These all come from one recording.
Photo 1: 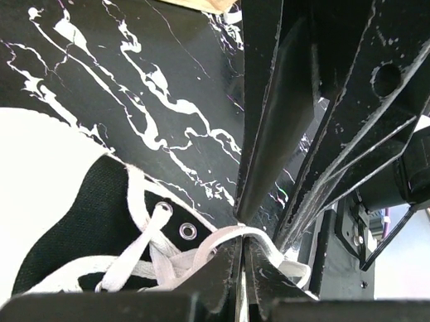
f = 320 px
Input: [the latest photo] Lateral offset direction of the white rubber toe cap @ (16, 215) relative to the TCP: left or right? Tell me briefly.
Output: Easy: left.
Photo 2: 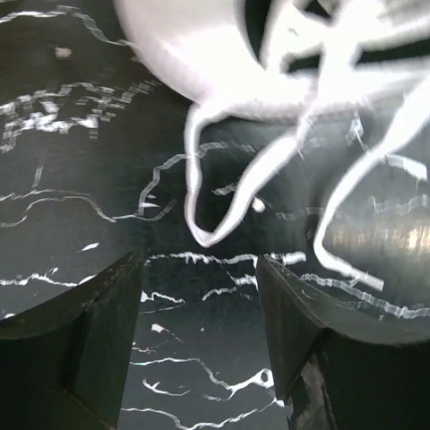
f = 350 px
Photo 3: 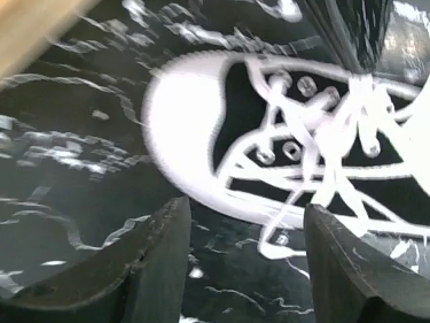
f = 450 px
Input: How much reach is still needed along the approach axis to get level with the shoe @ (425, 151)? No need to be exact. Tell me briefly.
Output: Approx. 54 mm.
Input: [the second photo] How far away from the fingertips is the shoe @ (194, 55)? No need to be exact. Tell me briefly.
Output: Distance is 82 mm.
